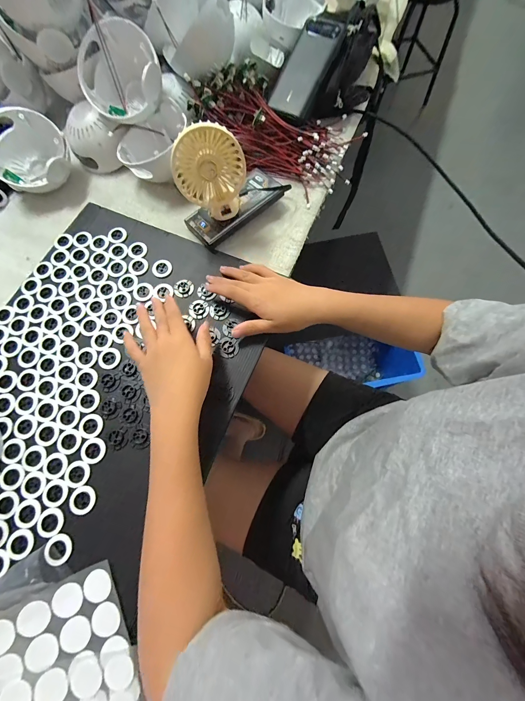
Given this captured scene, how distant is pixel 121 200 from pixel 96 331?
232mm

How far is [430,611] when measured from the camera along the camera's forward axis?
18.9cm

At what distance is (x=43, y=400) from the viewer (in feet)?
1.122

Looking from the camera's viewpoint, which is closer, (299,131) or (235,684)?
(235,684)

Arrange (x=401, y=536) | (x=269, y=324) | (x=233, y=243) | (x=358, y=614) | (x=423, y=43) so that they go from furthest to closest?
(x=423, y=43) > (x=233, y=243) > (x=269, y=324) > (x=401, y=536) > (x=358, y=614)

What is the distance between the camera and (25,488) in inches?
12.29

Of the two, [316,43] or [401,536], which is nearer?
[401,536]

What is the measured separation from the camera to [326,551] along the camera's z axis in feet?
0.912

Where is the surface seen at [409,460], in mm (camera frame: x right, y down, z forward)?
(140, 104, 271)

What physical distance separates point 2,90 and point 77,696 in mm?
785

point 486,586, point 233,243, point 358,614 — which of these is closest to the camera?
point 486,586

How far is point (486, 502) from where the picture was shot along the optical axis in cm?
21.8

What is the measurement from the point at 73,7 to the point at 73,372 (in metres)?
0.482

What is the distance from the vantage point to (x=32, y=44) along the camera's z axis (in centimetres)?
36.7

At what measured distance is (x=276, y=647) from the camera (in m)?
0.207

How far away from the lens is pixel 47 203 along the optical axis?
44.3cm

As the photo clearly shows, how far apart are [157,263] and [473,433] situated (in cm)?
41.8

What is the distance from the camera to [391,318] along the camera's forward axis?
14.54 inches

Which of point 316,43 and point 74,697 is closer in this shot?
point 74,697

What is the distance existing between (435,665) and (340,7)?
101.1 cm

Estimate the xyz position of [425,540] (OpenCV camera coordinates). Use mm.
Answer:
(126, 147, 222)

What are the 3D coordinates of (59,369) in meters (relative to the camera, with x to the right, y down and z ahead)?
(-0.263, 0.024, 0.353)

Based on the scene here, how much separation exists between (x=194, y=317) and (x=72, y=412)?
0.189 m
